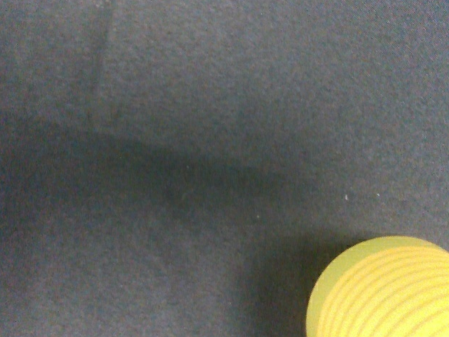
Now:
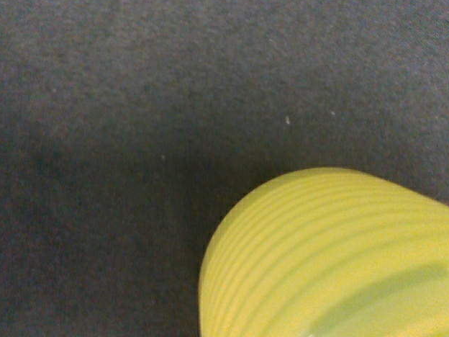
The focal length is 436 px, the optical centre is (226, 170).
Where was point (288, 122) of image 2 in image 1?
[347, 199]
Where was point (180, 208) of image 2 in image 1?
[267, 254]
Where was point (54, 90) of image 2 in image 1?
[184, 166]
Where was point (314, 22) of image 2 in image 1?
[369, 130]
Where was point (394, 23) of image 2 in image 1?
[426, 134]
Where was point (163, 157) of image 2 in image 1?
[257, 217]
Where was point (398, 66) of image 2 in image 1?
[427, 164]
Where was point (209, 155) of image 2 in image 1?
[289, 218]
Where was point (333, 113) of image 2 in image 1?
[379, 194]
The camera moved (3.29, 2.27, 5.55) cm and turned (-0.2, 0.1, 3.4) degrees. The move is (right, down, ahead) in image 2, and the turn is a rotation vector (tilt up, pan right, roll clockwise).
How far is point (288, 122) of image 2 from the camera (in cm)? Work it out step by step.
Same point in image 1: (347, 199)
Lens distortion: small
Without the rotation = (347, 199) rotated by (0.2, -0.1, -3.4) degrees = (348, 190)
Parallax in y = 190 - 122 = 68 px
Pixels from centre = 190 - 170 = 20 px
Depth = (focal length * move down - pixels from centre * move ahead) / parallax = (436 * 2.27 - 20 * 5.55) / 68 = (989.72 - 111) / 68 = 878.72 / 68 = 12.9 cm
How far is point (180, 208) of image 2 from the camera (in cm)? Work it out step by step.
Same point in image 1: (267, 254)
Lens distortion: small
Without the rotation = (267, 254) rotated by (0.2, -0.1, -3.4) degrees = (271, 250)
Parallax in x = 271 - 180 = 91 px
Pixels from centre = 271 - 226 = 45 px
Depth = (focal length * move right - pixels from centre * move ahead) / parallax = (436 * 3.29 - 45 * 5.55) / 91 = (1434.44 - 249.75) / 91 = 1184.69 / 91 = 13.0 cm
